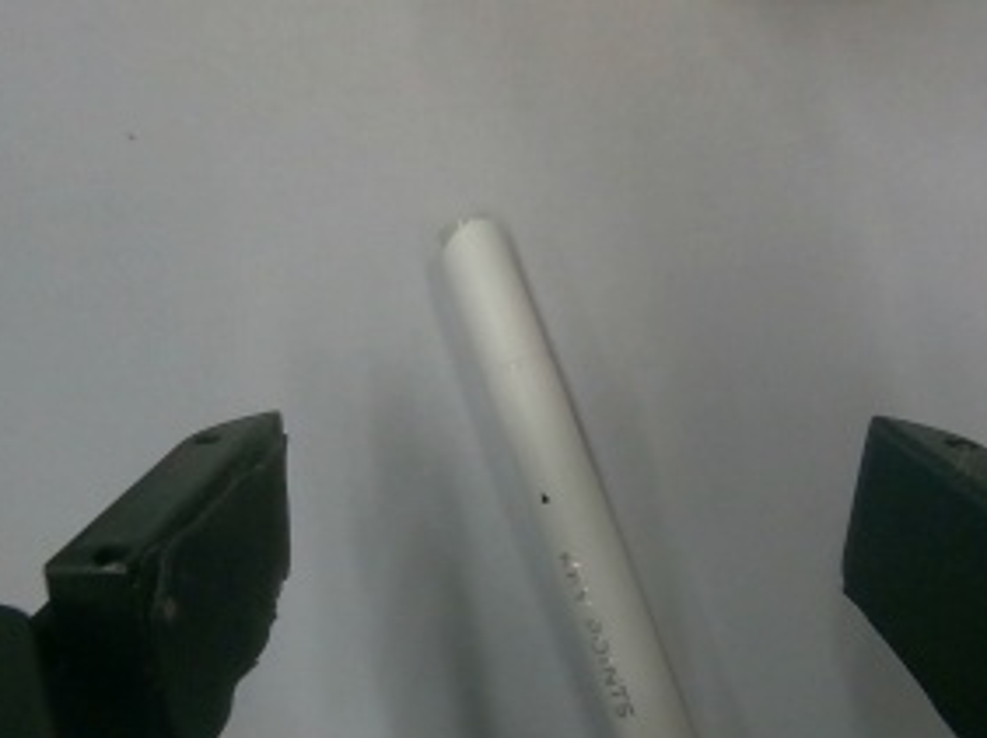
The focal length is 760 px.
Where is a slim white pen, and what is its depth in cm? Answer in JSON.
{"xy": [645, 711], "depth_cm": 12.5}
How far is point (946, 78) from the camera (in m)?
0.16
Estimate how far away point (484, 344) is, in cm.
13.3
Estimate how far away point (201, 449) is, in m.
0.09
